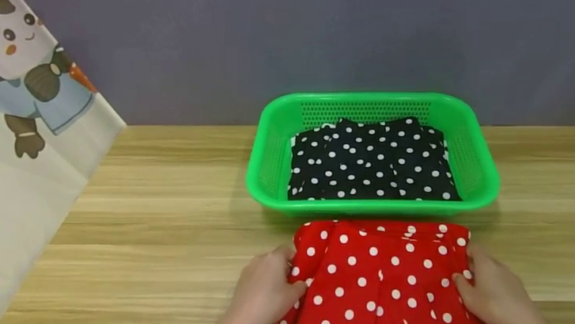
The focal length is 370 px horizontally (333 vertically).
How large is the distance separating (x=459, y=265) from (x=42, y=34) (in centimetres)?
70.7

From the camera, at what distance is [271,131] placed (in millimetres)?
657

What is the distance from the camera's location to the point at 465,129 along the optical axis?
1.965 feet

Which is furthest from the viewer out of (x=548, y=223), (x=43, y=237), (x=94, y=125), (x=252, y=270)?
(x=94, y=125)

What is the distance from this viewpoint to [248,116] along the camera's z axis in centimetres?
77.2

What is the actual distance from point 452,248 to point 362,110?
0.311 metres

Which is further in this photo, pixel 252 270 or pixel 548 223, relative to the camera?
pixel 548 223

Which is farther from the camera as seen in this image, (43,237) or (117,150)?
(117,150)

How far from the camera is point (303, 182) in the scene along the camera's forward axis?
604mm

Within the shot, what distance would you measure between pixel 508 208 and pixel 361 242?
0.271 meters

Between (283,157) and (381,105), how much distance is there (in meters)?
0.210

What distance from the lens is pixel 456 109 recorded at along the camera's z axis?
613mm

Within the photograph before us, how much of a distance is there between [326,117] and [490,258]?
380 mm

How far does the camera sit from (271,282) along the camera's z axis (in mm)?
444

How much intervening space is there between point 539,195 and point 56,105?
81.4 centimetres

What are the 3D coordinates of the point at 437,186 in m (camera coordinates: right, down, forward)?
(0.233, 0.042, 0.558)

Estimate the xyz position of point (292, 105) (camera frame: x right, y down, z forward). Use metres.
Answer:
(0.009, -0.116, 0.685)

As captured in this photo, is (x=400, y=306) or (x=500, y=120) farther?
(x=500, y=120)

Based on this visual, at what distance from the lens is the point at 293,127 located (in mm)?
708

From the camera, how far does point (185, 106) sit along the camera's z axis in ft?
2.464

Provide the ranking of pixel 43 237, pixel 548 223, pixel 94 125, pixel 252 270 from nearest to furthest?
pixel 252 270 → pixel 548 223 → pixel 43 237 → pixel 94 125

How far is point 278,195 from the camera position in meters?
0.640

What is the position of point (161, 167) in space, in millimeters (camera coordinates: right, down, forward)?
(-229, 7, 722)
